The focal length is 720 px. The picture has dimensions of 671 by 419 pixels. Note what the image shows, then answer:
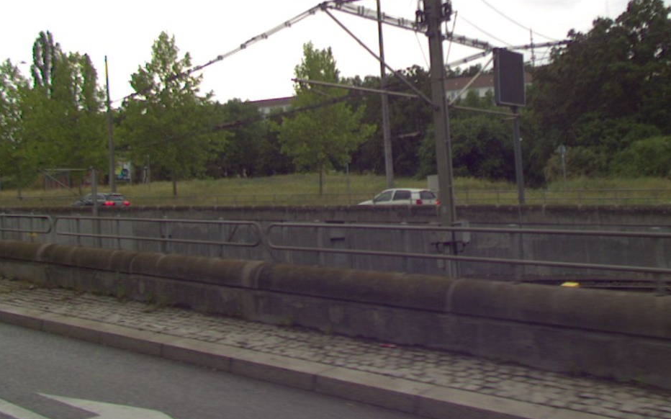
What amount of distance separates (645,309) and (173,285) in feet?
33.8

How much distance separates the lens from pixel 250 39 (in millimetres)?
15417

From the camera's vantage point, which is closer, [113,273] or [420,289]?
[113,273]

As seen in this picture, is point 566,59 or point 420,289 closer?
point 420,289

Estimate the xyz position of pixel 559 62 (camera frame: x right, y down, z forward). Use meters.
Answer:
(17.70, -11.30, 55.56)

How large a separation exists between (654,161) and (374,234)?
2368cm

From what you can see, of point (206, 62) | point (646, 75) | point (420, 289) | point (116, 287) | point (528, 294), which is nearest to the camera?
point (116, 287)

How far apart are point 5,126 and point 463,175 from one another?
46.4 m

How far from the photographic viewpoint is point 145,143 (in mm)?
55278

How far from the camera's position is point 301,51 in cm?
4520

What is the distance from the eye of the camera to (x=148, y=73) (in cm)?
5610

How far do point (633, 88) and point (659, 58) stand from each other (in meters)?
2.45

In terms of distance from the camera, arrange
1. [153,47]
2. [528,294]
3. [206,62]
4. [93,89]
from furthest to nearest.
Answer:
[93,89], [153,47], [528,294], [206,62]

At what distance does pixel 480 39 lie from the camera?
18.4 meters

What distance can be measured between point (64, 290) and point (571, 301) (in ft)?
37.7

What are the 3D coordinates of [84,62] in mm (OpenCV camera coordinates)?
(-22837, -13089, 66414)

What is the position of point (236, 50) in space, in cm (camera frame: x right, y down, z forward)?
(-218, -346, 1599)

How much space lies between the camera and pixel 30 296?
32.0ft

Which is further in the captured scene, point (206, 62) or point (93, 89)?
point (93, 89)

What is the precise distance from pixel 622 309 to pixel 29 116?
60.6 m

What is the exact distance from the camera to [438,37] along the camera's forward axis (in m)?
17.0

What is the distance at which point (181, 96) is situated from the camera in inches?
2131

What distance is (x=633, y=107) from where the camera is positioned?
4779 cm
